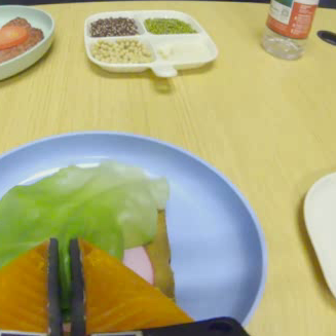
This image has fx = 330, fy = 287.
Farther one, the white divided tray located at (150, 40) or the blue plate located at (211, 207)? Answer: white divided tray
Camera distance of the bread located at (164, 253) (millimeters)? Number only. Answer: 193
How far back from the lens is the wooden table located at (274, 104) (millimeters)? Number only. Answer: 347
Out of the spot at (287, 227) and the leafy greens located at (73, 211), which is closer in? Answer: leafy greens located at (73, 211)
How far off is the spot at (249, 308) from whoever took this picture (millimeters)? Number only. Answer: 168
